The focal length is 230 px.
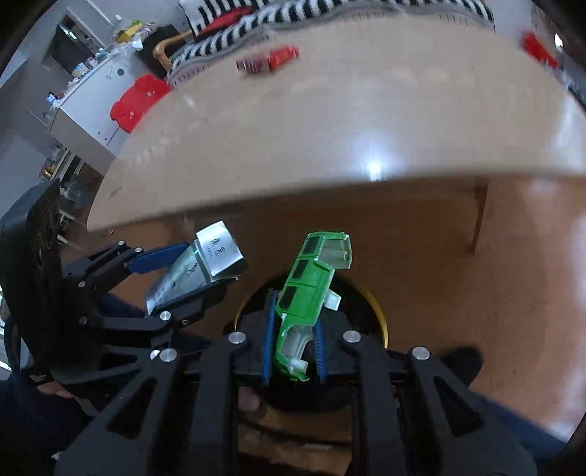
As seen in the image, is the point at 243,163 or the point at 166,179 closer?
the point at 243,163

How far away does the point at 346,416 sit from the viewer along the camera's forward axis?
0.431m

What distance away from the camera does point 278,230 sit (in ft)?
2.371

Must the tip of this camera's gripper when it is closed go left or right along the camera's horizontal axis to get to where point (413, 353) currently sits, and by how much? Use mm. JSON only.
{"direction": "right", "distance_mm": 41}

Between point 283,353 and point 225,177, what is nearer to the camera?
point 283,353

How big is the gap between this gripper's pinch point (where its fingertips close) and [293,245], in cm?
55.1

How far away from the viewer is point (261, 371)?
0.207ft

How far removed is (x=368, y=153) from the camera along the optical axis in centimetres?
16.5

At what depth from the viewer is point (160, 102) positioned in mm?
541

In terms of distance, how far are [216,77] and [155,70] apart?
4.551 ft

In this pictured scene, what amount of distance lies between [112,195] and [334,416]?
0.760 meters

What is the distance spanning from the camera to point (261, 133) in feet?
0.746

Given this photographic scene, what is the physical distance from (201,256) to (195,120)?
0.956ft

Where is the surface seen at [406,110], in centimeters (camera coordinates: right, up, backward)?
(10.8, 12.4, -16.9)

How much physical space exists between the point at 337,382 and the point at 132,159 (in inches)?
22.26

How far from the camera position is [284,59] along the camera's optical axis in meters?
0.294

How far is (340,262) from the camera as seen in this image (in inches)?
4.75

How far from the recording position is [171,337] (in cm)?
10.2

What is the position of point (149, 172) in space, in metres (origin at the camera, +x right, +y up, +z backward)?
(-0.248, 0.116, -0.316)

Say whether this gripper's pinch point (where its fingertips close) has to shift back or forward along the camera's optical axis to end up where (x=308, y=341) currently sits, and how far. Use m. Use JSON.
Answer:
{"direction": "back", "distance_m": 0.036}

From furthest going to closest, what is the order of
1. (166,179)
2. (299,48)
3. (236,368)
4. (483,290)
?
(483,290), (299,48), (166,179), (236,368)

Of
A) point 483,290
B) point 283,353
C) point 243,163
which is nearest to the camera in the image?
point 283,353

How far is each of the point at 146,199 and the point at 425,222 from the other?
2.136 feet

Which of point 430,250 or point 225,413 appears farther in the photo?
point 430,250

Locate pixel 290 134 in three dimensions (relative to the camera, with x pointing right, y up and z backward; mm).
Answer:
(-3, 106, -208)

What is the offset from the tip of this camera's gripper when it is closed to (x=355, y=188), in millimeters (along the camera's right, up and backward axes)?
(47, 77, -40)

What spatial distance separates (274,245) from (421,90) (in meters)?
0.595
